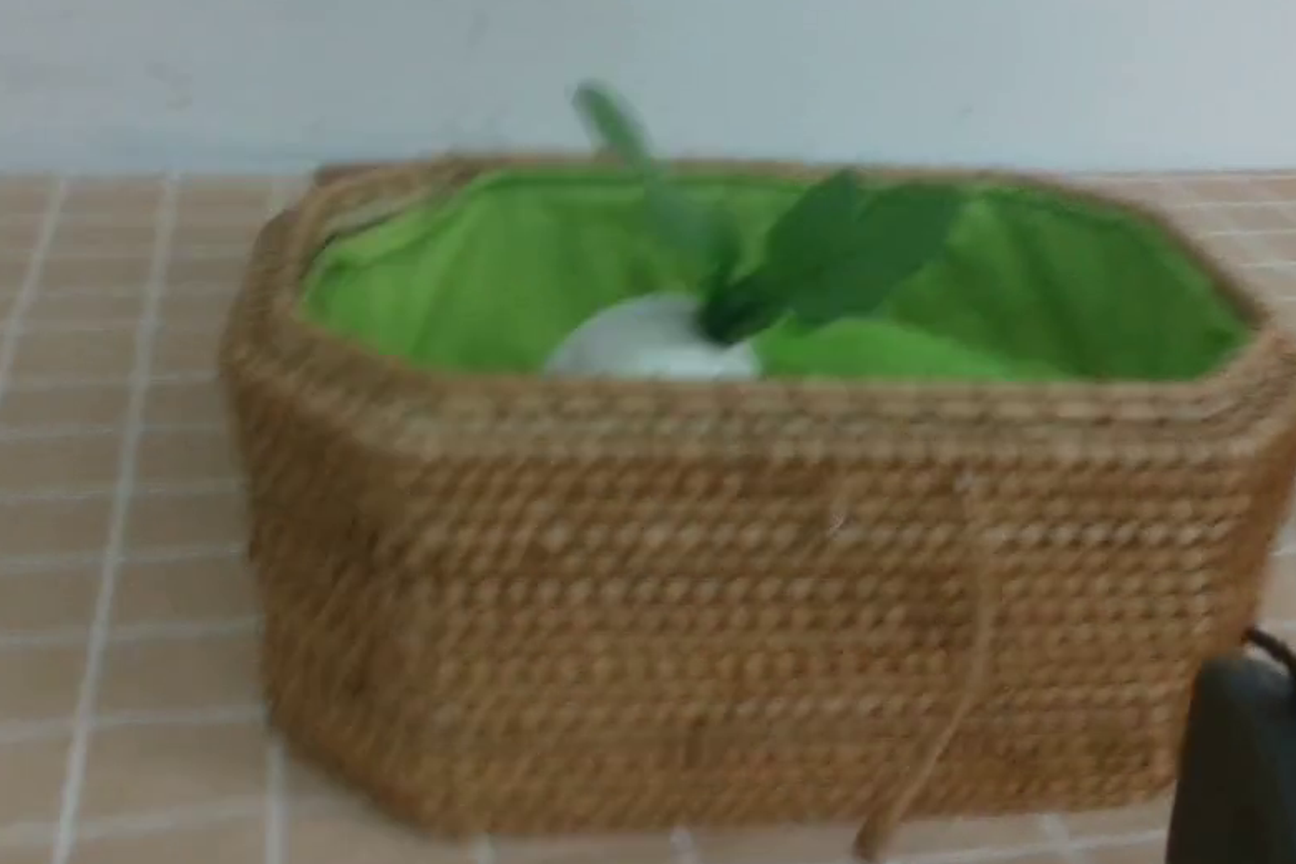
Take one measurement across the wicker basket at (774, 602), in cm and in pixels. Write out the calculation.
Real span: about 24.2 cm
Edges: (248, 470), (1257, 594)
Span in pixels = sqrt((1257 - 248)^2 + (594 - 470)^2) = 1017 px
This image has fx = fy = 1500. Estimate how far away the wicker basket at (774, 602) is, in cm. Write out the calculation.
Depth = focal length * real span / span in pixels = 1500 * 24.2 / 1017 = 35.7 cm
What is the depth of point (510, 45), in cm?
74.0
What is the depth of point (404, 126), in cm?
74.5
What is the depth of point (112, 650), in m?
0.403
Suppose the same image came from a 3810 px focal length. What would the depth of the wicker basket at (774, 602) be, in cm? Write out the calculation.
Depth = focal length * real span / span in pixels = 3810 * 24.2 / 1017 = 90.7 cm
